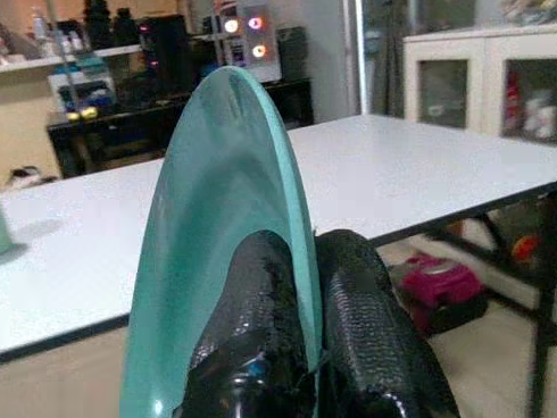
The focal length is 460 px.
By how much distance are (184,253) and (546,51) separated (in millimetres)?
1156

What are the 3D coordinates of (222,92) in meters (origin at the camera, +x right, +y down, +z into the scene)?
(-0.018, -0.036, 0.145)

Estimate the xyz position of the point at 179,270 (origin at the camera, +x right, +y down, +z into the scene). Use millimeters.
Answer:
(-46, 29, 210)

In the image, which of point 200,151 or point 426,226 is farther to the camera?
point 426,226

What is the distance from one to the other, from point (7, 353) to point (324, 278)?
435 millimetres

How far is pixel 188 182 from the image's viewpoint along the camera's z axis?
0.186m

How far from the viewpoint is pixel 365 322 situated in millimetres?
66

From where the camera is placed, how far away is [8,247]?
66.5cm

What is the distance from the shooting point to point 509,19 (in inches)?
55.16

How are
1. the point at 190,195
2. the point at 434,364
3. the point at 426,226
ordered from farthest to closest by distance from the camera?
the point at 426,226 → the point at 190,195 → the point at 434,364

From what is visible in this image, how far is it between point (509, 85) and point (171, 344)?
1.236m

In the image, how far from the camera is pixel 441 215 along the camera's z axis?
0.568 m

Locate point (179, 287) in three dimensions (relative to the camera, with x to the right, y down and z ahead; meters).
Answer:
(-0.046, 0.037, 0.211)

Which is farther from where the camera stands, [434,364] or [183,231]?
[183,231]

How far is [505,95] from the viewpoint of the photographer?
1193 mm

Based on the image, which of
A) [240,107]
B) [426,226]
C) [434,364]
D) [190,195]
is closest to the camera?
[434,364]

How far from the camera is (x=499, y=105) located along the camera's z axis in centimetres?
120.3

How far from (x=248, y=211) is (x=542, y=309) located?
815 mm

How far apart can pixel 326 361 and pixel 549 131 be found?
4.334 ft

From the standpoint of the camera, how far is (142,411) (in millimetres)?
213

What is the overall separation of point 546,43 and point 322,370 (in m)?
1.246

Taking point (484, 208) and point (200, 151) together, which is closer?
point (200, 151)

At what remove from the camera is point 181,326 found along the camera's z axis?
0.211 m
